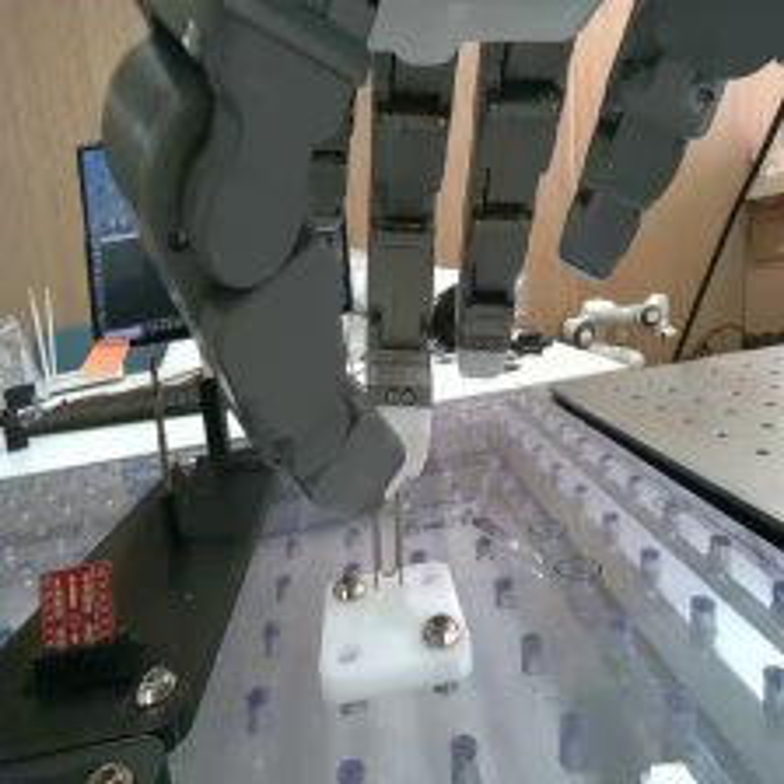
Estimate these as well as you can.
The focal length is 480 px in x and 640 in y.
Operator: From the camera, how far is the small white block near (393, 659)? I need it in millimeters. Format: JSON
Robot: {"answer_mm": 123}
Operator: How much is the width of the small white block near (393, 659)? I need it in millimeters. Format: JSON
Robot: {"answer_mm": 38}
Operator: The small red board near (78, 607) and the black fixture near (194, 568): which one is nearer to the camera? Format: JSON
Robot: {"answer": "small red board"}
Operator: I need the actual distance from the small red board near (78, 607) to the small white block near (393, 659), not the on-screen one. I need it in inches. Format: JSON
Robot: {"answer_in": 3.5}
